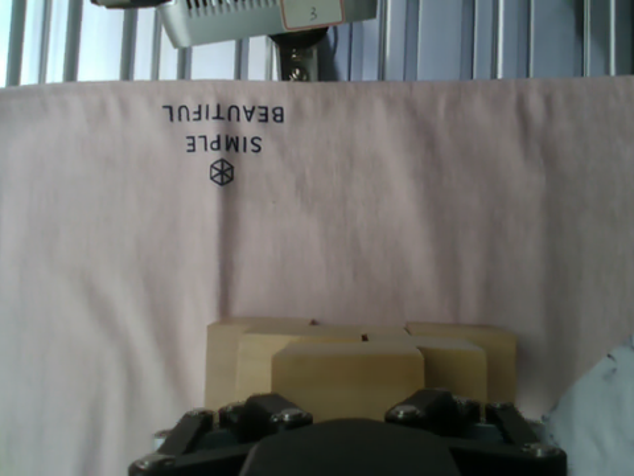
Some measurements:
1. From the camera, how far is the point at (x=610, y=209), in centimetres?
40.0 centimetres or so.
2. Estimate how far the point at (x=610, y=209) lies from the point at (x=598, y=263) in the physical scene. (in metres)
Around 0.038 metres, point to point.
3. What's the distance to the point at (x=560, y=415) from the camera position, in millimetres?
The point at (x=560, y=415) sits about 394 millimetres away.
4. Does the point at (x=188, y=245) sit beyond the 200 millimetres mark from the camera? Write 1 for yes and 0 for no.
1
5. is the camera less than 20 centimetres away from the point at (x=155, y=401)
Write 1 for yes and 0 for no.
0
